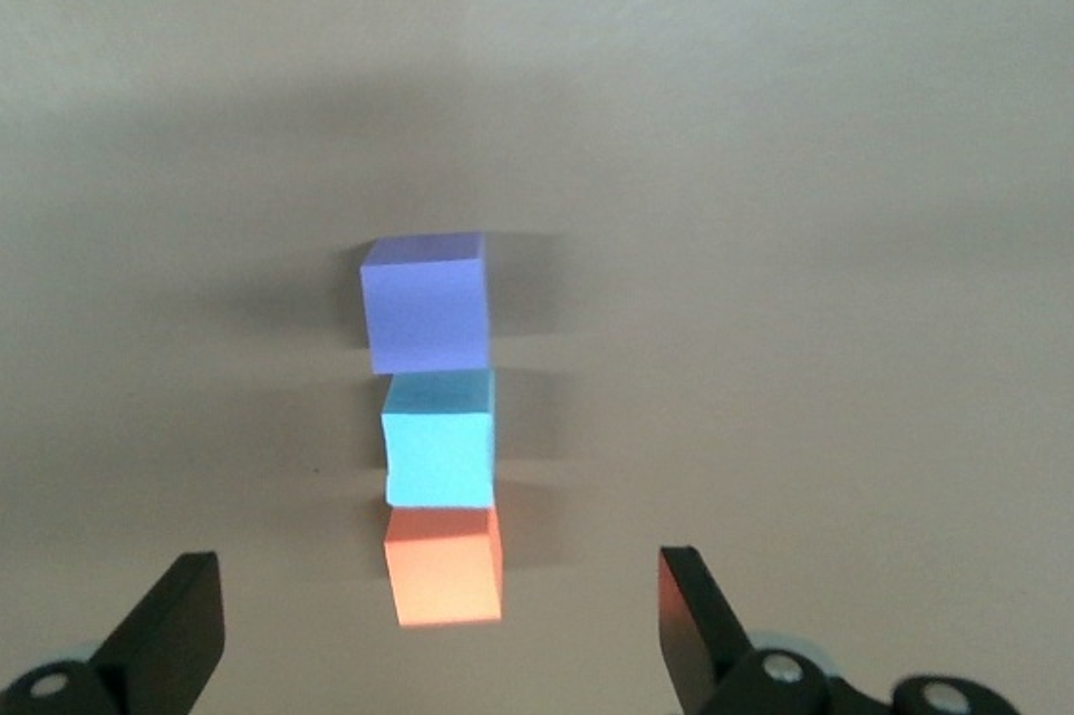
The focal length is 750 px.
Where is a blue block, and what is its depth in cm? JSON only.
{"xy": [436, 413], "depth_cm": 38.9}
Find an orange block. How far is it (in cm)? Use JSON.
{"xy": [443, 551], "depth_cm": 43.1}
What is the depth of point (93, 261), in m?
0.443
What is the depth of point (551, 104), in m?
0.404
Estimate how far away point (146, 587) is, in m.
0.523
